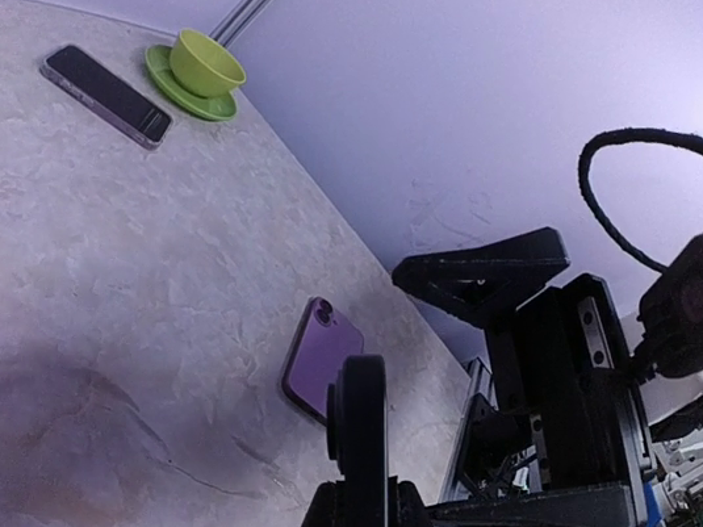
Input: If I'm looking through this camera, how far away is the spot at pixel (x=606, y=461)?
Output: about 0.155 metres
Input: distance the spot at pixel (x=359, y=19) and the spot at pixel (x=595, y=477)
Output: about 0.742 metres
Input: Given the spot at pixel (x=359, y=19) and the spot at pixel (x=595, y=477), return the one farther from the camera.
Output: the spot at pixel (x=359, y=19)
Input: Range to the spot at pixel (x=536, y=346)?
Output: about 0.204 metres
